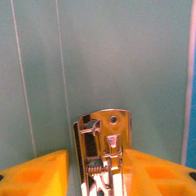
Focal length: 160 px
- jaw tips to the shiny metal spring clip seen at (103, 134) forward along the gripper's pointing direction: 1.0cm
